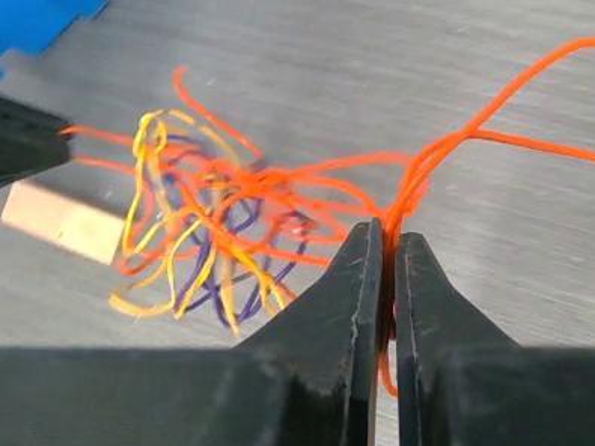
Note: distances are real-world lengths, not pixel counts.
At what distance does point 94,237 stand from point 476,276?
0.20 metres

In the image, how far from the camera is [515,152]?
30.8 cm

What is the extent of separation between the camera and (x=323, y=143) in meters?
0.34

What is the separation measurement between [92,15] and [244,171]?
13.4cm

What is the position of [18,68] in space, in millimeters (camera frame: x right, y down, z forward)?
(-164, -93, 412)

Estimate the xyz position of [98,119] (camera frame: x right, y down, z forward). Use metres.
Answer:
(-0.112, -0.060, 0.391)

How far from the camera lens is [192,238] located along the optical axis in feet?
1.19

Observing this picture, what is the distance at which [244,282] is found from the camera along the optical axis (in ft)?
1.16

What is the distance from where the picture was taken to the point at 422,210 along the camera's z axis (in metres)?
0.32

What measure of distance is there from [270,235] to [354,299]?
0.25 m

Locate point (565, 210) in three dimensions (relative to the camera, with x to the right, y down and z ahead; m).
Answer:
(0.129, -0.006, 0.299)

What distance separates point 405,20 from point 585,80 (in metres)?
0.10

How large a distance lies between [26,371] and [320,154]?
31.1 cm

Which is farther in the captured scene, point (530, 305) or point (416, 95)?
point (416, 95)

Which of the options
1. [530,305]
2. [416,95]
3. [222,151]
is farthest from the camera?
[222,151]

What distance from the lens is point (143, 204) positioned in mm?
376

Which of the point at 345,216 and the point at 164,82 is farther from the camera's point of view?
the point at 164,82

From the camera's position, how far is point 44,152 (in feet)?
1.02

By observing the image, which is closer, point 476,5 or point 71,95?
point 476,5

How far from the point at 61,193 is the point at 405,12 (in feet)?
0.72

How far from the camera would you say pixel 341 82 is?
0.34m

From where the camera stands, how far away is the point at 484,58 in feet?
1.04

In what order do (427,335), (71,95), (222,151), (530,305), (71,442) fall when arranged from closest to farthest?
(71,442) → (427,335) → (530,305) → (222,151) → (71,95)
